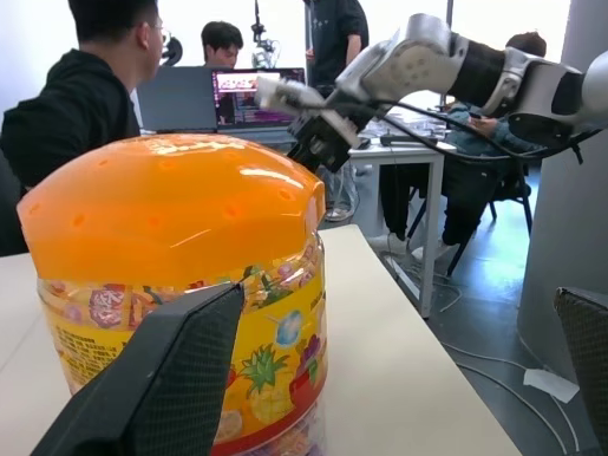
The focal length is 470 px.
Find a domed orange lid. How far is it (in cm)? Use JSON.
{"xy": [174, 210], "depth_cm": 18.5}
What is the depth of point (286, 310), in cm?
21.1
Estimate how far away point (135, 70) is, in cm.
96.3
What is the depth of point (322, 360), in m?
0.25
